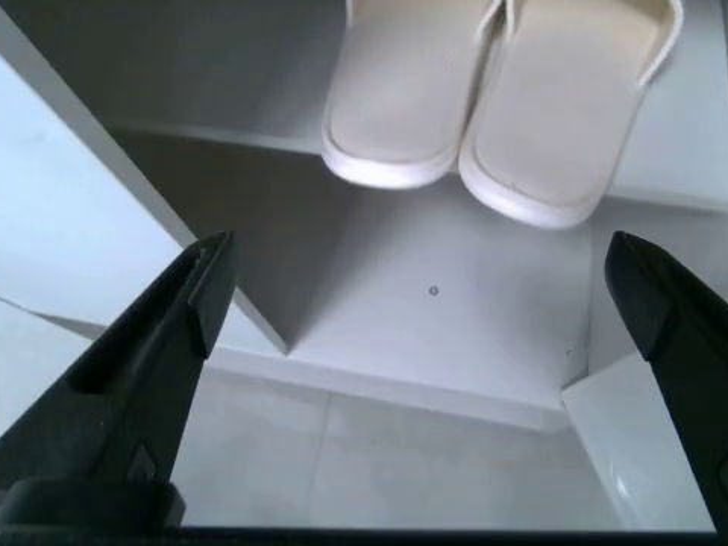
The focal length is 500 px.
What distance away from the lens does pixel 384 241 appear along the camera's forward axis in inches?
16.87

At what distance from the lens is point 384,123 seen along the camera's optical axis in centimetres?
21.3

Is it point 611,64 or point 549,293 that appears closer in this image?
point 611,64

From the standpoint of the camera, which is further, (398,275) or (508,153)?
(398,275)

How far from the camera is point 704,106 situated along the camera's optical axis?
0.225 metres

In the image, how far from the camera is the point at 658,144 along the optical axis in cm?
21.9

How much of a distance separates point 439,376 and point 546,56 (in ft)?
0.818

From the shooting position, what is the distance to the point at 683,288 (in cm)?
9.7

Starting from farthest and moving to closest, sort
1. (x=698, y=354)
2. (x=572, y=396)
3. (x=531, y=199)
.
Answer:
(x=572, y=396) > (x=531, y=199) > (x=698, y=354)

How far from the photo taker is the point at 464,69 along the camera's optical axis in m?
0.220

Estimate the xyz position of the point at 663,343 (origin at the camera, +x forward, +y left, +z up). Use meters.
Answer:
(0.100, -0.062, -0.015)

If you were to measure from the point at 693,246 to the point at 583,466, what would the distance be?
0.270 m

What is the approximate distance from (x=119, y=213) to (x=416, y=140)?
12.2 centimetres

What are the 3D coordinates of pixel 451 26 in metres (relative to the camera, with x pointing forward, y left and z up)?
(0.227, -0.041, 0.115)

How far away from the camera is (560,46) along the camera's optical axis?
0.219m

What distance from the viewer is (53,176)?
17.8 cm

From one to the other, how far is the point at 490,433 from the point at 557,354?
11.7 centimetres
